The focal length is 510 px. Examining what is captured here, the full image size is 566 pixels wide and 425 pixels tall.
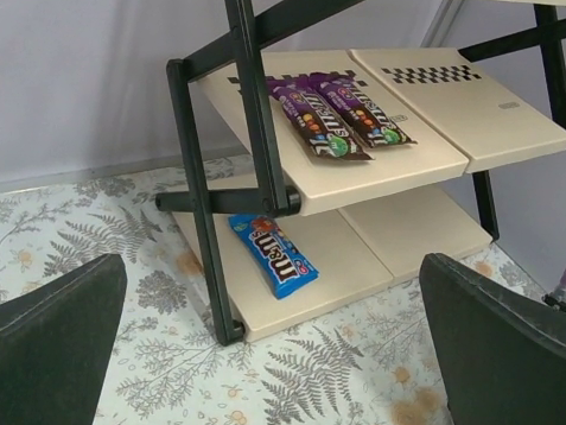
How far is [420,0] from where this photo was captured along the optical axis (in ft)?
2.841

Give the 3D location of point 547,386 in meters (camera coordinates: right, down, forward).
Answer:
(0.042, 0.027, 0.081)

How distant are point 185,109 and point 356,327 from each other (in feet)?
1.114

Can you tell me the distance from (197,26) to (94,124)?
0.189 meters

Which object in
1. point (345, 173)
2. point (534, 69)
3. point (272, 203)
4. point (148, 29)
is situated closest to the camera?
point (272, 203)

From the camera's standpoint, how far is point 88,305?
0.395 feet

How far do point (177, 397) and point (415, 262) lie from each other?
0.380m

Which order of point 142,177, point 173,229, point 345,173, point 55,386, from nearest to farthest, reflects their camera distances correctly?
point 55,386
point 345,173
point 173,229
point 142,177

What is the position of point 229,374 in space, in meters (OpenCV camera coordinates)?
(-0.057, 0.174, 0.554)

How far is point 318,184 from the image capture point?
17.85 inches

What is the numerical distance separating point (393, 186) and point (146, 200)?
0.361 meters

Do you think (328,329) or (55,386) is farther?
(328,329)

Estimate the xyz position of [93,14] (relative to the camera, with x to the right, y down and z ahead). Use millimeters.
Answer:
(-218, -227, 574)

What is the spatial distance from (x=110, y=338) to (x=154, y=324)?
455mm

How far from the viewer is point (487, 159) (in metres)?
0.579

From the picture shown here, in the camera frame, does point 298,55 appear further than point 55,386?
Yes

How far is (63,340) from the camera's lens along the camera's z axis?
0.107 metres

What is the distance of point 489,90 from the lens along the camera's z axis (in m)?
0.725

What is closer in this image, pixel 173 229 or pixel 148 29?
pixel 148 29

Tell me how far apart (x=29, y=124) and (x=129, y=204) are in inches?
6.30

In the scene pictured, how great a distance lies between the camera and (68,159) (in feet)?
2.269

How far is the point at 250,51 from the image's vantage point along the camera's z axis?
16.64 inches

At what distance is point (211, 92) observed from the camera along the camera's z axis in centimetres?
53.6
